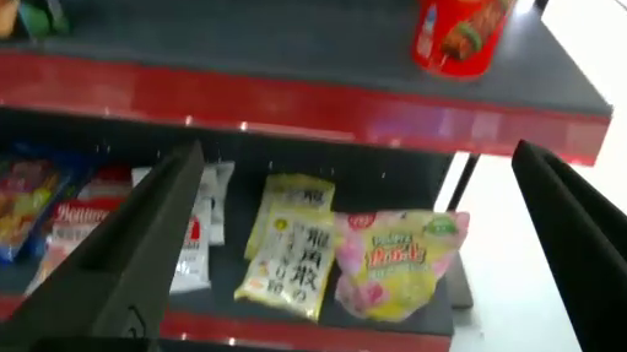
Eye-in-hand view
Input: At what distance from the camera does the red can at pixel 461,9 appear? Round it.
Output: 28 cm
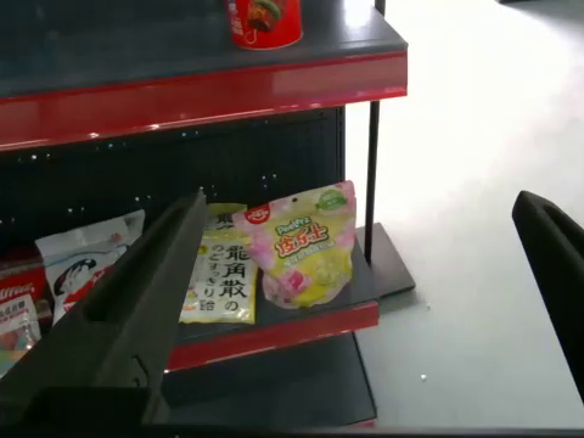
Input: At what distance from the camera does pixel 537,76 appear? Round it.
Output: 226 cm
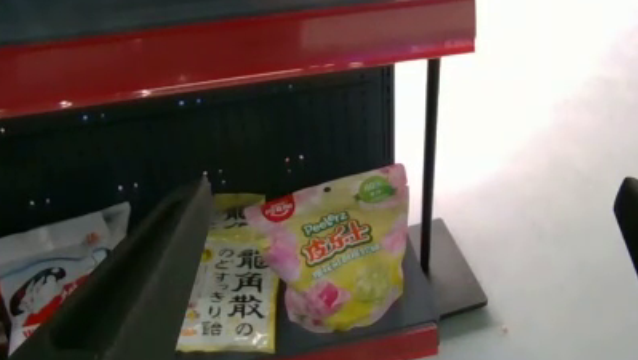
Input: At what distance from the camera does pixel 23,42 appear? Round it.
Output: 33 cm
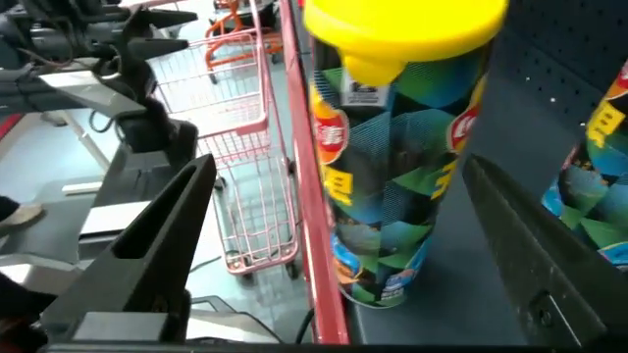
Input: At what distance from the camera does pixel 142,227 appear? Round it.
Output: 9 cm
